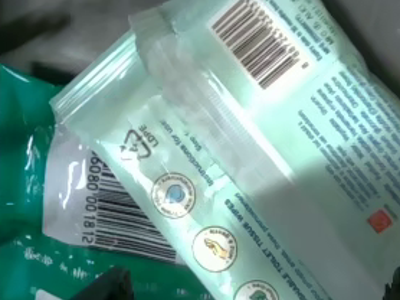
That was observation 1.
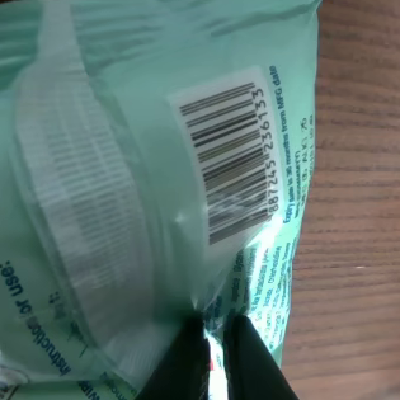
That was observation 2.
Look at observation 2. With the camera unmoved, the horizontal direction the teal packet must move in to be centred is right.
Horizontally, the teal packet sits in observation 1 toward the right.
